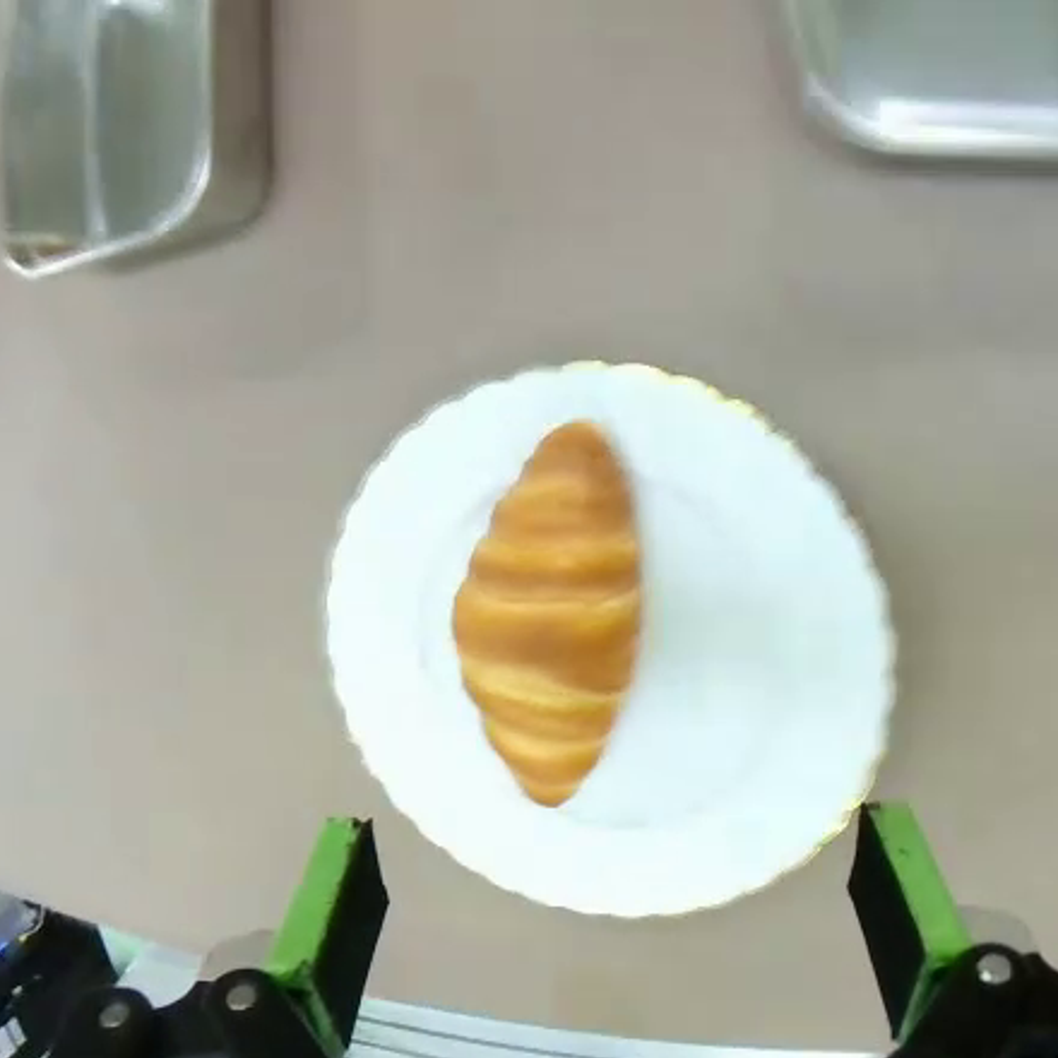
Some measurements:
### Is the bread's width bigger than 30mm?
yes

### Check the length of the bread.
around 136mm

### What is the true 3D distance from the plate @ (741, 758) to the bread @ (549, 602)?
around 99mm

